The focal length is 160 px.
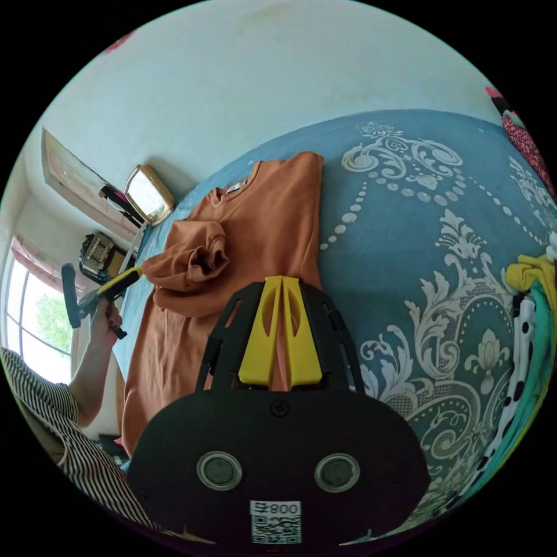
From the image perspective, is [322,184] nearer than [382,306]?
No

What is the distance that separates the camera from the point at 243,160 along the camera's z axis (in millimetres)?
433

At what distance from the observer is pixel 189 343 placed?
0.227m

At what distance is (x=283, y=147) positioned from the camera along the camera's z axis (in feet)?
1.121

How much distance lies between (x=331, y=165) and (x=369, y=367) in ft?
0.975

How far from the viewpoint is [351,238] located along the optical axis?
0.163 metres

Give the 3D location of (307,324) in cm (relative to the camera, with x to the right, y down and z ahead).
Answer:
(1.4, 2.1, 8.2)

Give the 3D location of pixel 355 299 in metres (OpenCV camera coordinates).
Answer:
(0.069, 0.014, 0.138)

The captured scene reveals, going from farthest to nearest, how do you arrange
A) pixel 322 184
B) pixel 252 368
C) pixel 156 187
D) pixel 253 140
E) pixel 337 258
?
pixel 156 187 → pixel 253 140 → pixel 322 184 → pixel 337 258 → pixel 252 368

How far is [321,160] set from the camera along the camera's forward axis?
219 mm

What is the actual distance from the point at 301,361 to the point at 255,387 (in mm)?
22

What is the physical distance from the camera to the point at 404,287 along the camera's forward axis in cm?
11.8

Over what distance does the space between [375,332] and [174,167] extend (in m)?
0.890

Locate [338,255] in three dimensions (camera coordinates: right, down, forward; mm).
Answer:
(62, -30, 165)

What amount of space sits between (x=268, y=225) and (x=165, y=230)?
2.195 feet

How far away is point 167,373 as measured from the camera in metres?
0.231

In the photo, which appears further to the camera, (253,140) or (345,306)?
(253,140)

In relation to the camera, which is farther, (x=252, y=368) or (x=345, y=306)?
(x=345, y=306)

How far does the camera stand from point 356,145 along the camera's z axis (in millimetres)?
220

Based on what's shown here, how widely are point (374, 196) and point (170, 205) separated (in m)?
0.876

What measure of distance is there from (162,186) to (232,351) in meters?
0.899

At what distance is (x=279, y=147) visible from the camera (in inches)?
13.88

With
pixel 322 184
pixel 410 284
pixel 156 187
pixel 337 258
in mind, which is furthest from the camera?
pixel 156 187
